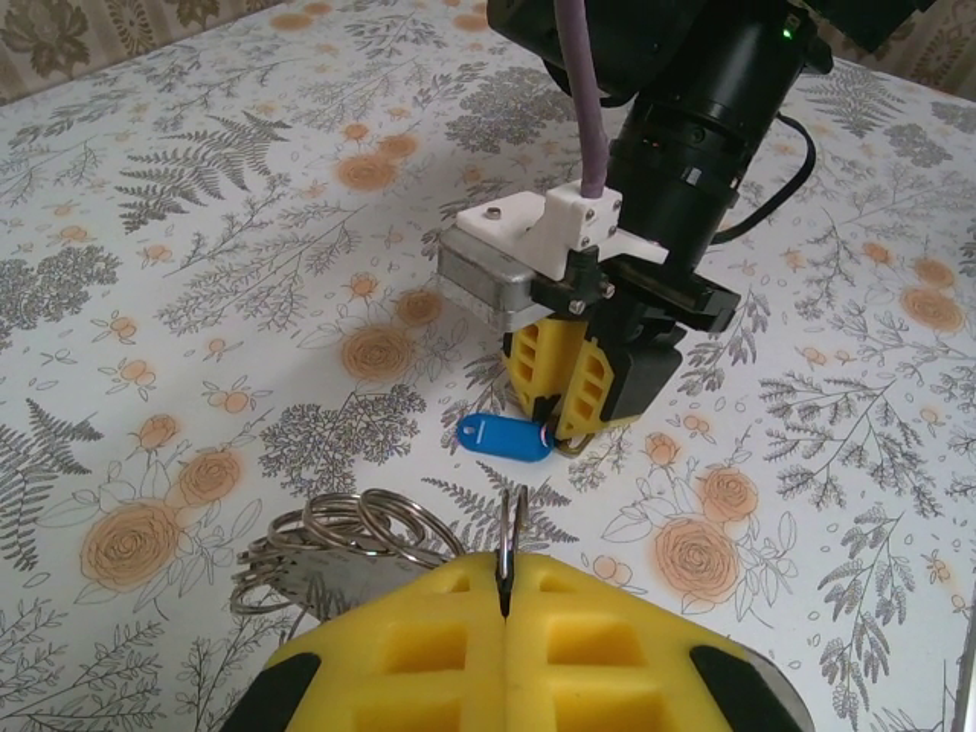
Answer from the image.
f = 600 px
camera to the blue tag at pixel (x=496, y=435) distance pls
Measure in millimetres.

About 297 millimetres

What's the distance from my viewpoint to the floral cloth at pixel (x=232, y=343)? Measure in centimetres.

About 33.1 centimetres

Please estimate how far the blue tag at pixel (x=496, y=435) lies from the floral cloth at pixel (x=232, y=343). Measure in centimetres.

About 15.8 centimetres

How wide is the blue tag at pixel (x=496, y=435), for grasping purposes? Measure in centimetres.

About 2.0 centimetres

